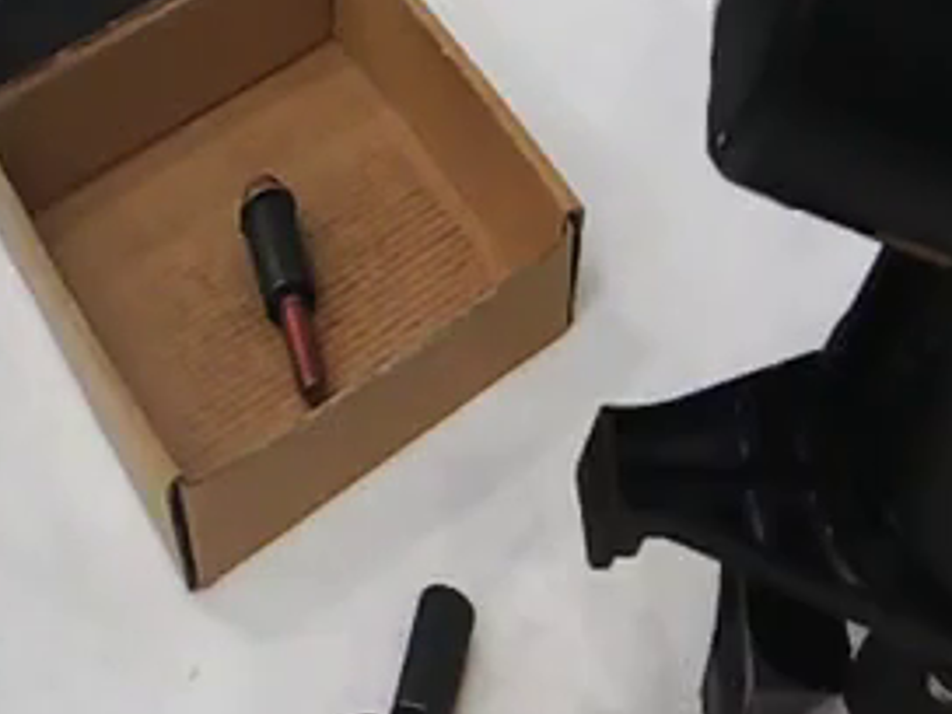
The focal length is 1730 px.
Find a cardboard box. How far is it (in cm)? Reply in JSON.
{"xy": [390, 400], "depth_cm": 45.5}
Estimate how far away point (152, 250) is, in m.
0.524
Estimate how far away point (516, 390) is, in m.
0.485
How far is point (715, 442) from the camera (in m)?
0.317
